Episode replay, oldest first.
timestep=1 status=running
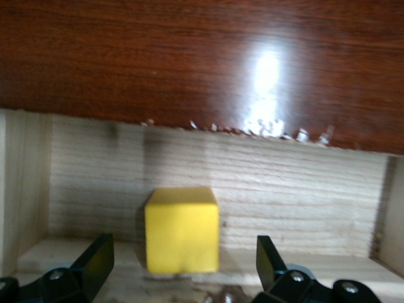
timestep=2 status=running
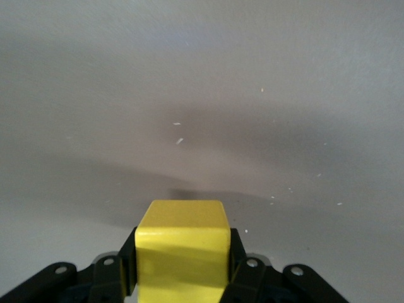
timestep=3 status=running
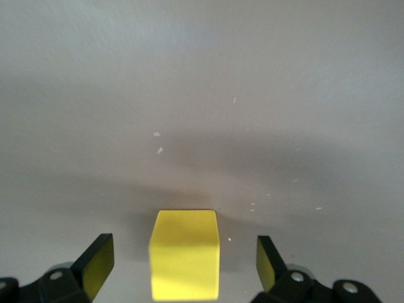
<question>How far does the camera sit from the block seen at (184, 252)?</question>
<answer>~162 millimetres</answer>
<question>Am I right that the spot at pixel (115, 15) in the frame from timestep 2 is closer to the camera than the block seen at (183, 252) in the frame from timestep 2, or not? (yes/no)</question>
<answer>No</answer>
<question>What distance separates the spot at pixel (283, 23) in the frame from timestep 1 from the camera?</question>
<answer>~122 millimetres</answer>
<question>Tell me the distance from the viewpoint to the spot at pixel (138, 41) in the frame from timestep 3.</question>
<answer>~178 millimetres</answer>
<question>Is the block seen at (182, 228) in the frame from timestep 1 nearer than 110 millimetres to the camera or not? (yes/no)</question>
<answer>No</answer>
